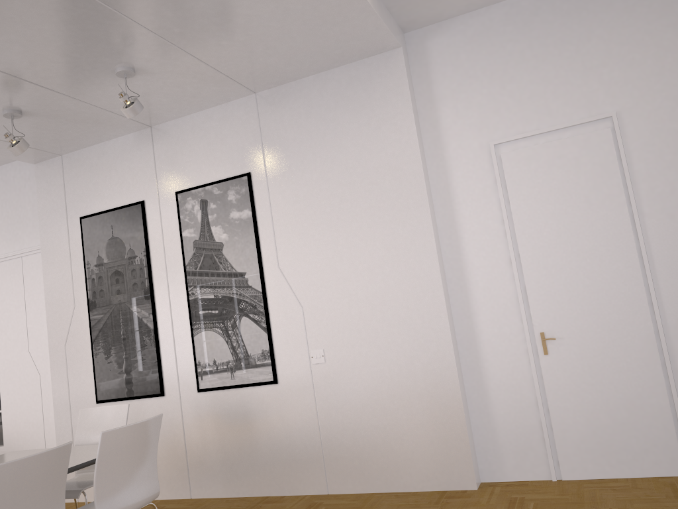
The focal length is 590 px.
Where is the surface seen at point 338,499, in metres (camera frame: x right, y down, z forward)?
(-0.01, 1.92, 4.38)

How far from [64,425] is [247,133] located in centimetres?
329

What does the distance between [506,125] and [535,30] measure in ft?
2.38

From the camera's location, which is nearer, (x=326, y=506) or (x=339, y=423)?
(x=326, y=506)

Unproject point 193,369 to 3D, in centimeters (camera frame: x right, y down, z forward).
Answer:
(-126, 110, 509)

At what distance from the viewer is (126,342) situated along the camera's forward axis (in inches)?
211

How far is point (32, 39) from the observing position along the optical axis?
146 inches

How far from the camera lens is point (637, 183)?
158 inches

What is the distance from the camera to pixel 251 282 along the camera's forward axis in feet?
16.1

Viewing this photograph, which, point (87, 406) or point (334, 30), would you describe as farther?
point (87, 406)

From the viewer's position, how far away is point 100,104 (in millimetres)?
4800

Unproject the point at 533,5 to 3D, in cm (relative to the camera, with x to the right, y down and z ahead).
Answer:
(145, -176, 437)

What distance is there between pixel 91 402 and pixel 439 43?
4456 mm

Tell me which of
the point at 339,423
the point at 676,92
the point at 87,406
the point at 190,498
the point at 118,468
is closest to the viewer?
the point at 118,468

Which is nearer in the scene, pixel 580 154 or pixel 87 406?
pixel 580 154

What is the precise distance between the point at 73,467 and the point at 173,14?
8.99 feet

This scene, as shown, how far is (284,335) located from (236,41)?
2284 millimetres

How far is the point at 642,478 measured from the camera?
3.87 metres

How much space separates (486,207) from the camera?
4398 mm

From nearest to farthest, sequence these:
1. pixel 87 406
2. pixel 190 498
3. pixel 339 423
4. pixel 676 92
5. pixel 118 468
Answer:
pixel 118 468, pixel 676 92, pixel 339 423, pixel 190 498, pixel 87 406

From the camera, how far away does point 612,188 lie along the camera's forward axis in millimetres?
4057

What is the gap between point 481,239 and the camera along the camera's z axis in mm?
4395

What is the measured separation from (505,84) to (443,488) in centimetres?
300
